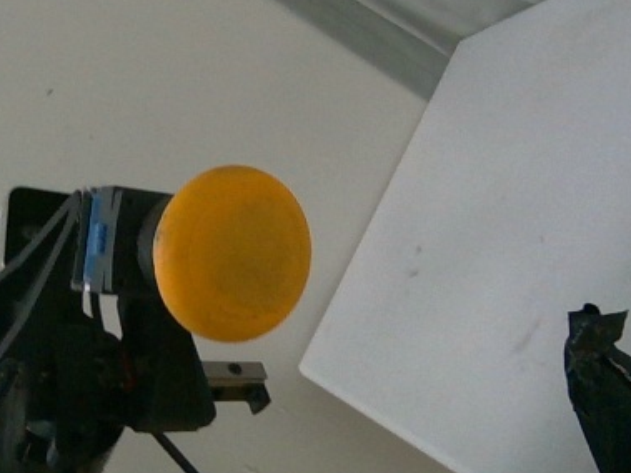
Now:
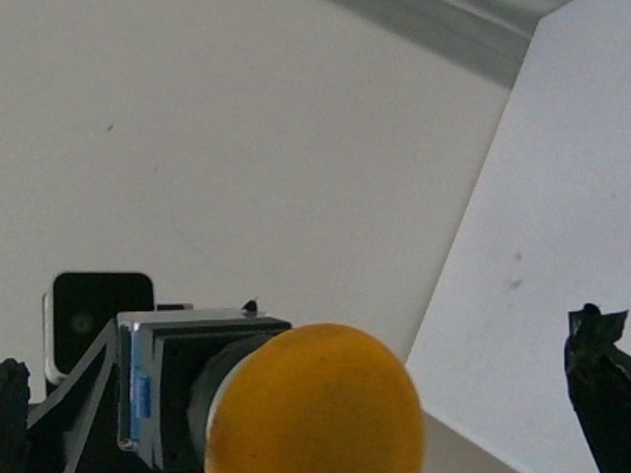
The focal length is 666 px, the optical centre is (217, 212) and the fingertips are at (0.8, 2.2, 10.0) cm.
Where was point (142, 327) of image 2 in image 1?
[103, 188]
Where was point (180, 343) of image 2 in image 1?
[134, 194]
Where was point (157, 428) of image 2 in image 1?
[109, 260]
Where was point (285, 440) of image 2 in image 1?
[213, 235]
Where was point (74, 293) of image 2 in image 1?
[26, 206]
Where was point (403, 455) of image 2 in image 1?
[294, 266]
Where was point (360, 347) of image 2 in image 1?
[270, 182]
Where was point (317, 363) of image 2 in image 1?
[239, 187]
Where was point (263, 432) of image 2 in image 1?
[198, 227]
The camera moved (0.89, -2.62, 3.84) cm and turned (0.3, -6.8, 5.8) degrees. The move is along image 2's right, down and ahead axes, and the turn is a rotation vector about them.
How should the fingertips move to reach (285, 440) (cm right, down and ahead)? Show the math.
In image 1: (213, 235)
Lens distortion: small
Corrected for the turn = (213, 235) rotated by (-0.3, 6.8, -5.8) degrees = (295, 235)
Shift in y = 235 - 440 = -205 px
Pixels from centre = 235 - 212 = 23 px
Depth = (focal length × move down - pixels from centre × move ahead) / shift = (666 × (-2.62) - 23 × 3.84) / (-205) = (-1744.92 - 88.32) / (-205) = -1833.24 / (-205) = 8.9 cm
Right of the camera = (x - centre x) × depth / focal length = (285 - 217) × 8.9 / 666 = 0.9 cm
Down from the camera = (y - centre y) × depth / focal length = (440 - 212) × 8.9 / 666 = 3.0 cm
Offset = (right, down, depth) - fingertips = (0.9, 3.0, 8.9) - (0.8, 2.2, 10.0) = (0.1, 0.8, -1.1) cm
Between the fingers? yes
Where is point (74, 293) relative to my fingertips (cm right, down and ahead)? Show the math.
In image 1: (26, 206)
Lens distortion: small
Corrected for the turn = (26, 206) rotated by (-0.3, 6.8, -5.8) degrees = (110, 224)
Shift in y = 224 - 293 = -69 px
Pixels from centre = 224 - 212 = 12 px
Depth = (focal length × move down - pixels from centre × move ahead) / shift = (666 × (-2.62) - 12 × 3.84) / (-69) = (-1744.92 - 46.08) / (-69) = -1791 / (-69) = 26.0 cm
Right of the camera = (x - centre x) × depth / focal length = (74 - 217) × 26.0 / 666 = -5.6 cm
Down from the camera = (y - centre y) × depth / focal length = (293 - 212) × 26.0 / 666 = 3.2 cm
Offset = (right, down, depth) - fingertips = (-5.6, 3.2, 26.0) - (0.8, 2.2, 10.0) = (-6.4, 1.0, 16.0) cm
Between the fingers? no
